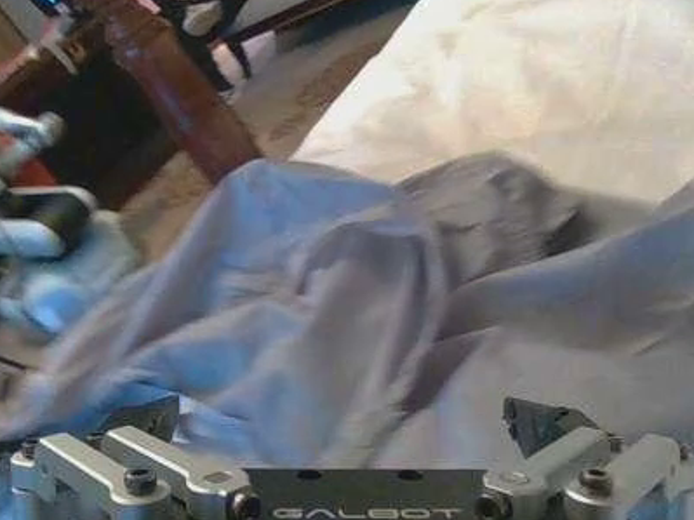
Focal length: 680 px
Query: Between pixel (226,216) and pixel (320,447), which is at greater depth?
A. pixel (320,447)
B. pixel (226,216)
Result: B
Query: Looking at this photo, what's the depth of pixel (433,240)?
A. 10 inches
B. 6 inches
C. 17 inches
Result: C
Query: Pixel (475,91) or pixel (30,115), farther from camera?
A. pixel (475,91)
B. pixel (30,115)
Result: B
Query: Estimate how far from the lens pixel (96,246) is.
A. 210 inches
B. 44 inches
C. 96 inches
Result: C
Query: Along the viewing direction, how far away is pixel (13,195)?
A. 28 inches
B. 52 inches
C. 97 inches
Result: C
